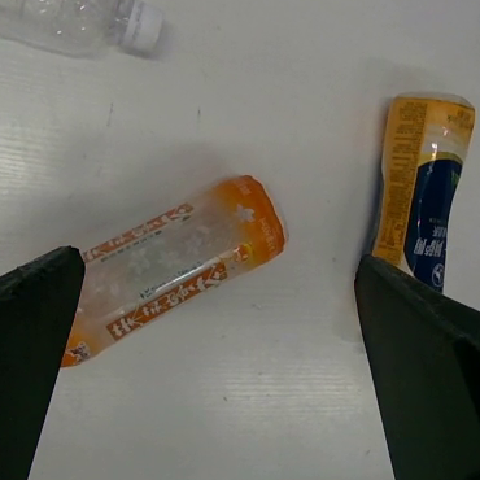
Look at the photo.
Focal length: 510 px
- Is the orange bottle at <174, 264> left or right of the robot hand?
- Left
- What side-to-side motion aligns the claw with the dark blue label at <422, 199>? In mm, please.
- 141mm to the right
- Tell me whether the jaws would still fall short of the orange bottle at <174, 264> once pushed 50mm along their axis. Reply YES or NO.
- YES
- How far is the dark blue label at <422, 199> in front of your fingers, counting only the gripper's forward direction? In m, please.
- Approx. 0.161m
